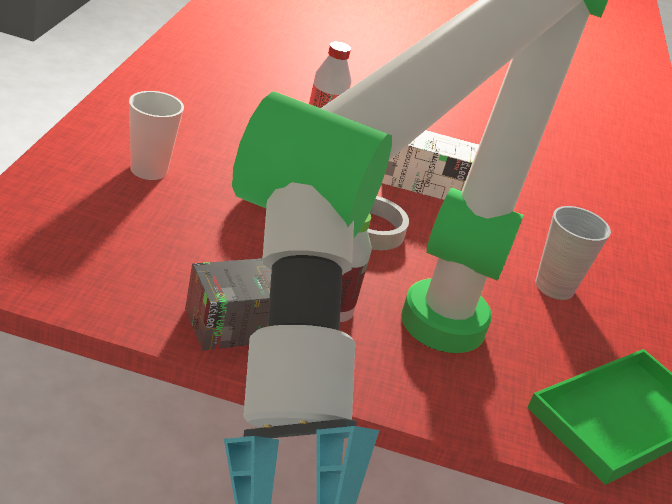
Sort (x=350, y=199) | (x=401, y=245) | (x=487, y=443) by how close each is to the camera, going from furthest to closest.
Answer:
(x=401, y=245) → (x=487, y=443) → (x=350, y=199)

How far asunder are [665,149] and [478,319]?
75.6 centimetres

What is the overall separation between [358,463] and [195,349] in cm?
47.4

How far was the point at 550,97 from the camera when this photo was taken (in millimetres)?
985

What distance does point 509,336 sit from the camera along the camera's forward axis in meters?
1.127

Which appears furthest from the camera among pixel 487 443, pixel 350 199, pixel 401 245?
pixel 401 245

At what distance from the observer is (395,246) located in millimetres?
1227

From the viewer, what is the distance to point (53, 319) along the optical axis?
0.990 meters

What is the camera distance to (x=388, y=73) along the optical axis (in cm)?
70.1

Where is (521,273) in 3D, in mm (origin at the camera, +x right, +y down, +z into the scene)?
(242, 28, 1242)

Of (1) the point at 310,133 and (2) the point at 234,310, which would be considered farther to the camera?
(2) the point at 234,310

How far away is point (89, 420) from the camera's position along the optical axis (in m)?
1.944

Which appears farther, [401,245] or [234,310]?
[401,245]

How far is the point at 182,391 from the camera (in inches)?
81.19

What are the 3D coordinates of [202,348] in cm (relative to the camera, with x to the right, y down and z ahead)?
(-13.8, 10.0, 99.6)

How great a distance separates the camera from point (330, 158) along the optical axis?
0.611m

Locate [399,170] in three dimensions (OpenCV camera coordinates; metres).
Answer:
(0.089, -0.114, 1.339)

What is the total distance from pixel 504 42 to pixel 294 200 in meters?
0.287

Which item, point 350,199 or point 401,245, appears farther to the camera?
point 401,245

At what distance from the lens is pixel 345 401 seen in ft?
1.918

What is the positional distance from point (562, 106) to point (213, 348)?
96.3cm

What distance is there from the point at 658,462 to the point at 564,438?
0.107m

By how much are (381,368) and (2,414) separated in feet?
3.751
